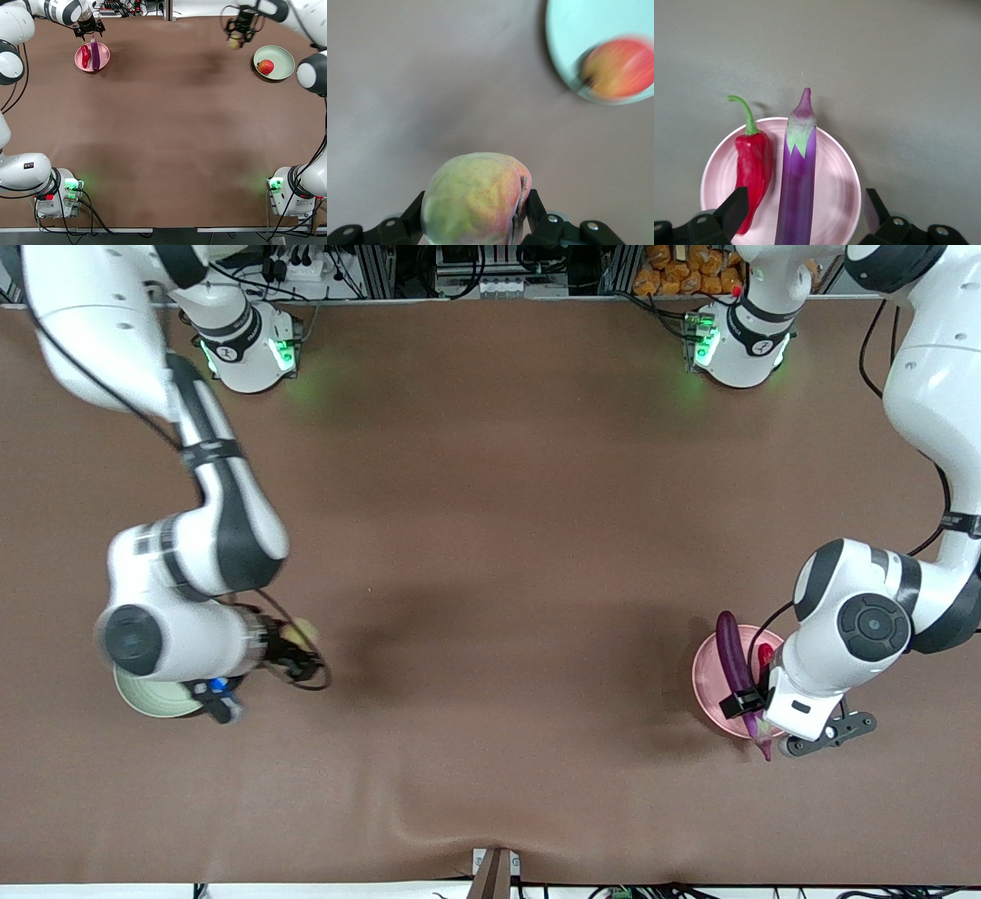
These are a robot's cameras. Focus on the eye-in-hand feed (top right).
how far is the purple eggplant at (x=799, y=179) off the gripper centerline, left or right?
Left by 1.0 cm.
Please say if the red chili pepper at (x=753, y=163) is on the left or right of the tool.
Left.
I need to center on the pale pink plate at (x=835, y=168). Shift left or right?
Right.
